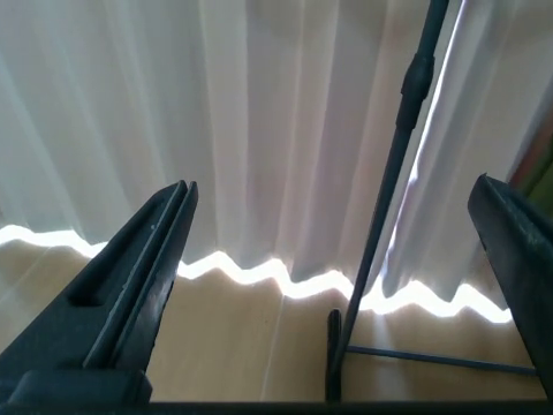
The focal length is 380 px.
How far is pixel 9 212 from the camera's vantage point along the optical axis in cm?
132.5

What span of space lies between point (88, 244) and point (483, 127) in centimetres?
125.2

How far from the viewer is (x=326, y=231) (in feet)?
3.446

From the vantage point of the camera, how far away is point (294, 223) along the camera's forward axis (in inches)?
41.72

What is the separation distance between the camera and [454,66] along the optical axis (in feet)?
2.262

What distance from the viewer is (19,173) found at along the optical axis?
1181mm

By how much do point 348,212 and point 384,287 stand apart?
27.7 cm

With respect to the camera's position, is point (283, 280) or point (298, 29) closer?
point (298, 29)

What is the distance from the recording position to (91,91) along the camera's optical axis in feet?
2.956

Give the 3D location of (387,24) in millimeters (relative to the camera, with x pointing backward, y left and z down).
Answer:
(-691, -211, -347)

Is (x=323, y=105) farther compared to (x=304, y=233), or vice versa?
(x=304, y=233)

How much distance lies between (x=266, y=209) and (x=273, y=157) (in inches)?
6.85

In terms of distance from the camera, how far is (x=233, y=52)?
77.2 cm

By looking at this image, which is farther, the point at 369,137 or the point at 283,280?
the point at 283,280

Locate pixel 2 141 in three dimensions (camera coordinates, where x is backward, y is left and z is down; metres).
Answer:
(-1.099, 0.769, -0.187)

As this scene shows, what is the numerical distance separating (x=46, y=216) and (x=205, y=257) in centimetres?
55.3

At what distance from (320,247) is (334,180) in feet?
0.800

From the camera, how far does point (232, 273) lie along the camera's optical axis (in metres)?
1.213

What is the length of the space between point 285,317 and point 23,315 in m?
0.775

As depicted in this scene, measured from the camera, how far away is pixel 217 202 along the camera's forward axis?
1.093m

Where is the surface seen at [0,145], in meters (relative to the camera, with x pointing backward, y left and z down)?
(-1.116, 0.787, -0.176)
